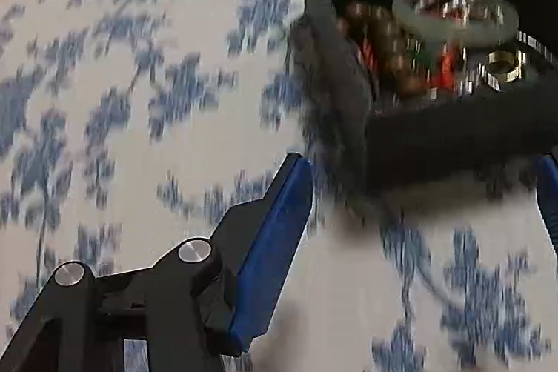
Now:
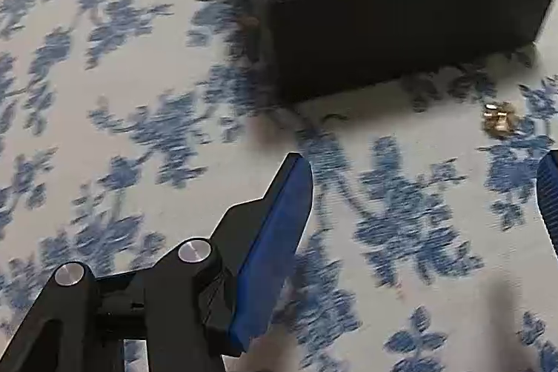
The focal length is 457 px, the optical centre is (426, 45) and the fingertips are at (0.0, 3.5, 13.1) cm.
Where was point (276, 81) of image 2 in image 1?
[362, 177]
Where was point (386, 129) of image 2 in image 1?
[464, 221]
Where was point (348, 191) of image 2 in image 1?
[431, 282]
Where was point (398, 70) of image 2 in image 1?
[473, 161]
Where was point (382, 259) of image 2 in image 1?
[465, 346]
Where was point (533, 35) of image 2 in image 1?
out of view
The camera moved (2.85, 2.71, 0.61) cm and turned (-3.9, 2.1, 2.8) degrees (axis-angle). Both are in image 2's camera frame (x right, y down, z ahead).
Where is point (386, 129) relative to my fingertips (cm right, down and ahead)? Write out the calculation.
In image 1: (464, 221)
Lens distortion: small
Without the rotation = (464, 221) rotated by (3.9, -2.1, -2.8) degrees = (454, 184)
Disparity in x = 454 - 386 = 68 px
Pixels from centre = 454 - 426 = 28 px
Depth = (focal length * move right - pixels from centre * move ahead) / disparity = (457 * 2.85 - 28 * 0.61) / 68 = (1302.45 - 17.08) / 68 = 1285.37 / 68 = 18.9 cm
Right of the camera = (x - centre x) * depth / focal length = (386 - 426) * 18.9 / 457 = -1.7 cm
Down from the camera = (y - centre y) * depth / focal length = (129 - 45) * 18.9 / 457 = 3.5 cm
Offset = (right, down, depth) - fingertips = (-1.7, 3.5, 18.9) - (0.0, 3.5, 13.1) = (-1.7, 0.0, 5.8) cm
Between the fingers? no
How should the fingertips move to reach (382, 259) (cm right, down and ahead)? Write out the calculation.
In image 1: (465, 346)
Lens distortion: too large to triangulate
Depth ≈ 14.1 cm
Right of the camera ≈ -1.5 cm
Down from the camera ≈ 7.2 cm
Offset = (right, down, depth) - fingertips = (-1.5, 7.2, 14.1) - (0.0, 3.5, 13.1) = (-1.5, 3.7, 1.0) cm
Between the fingers? no
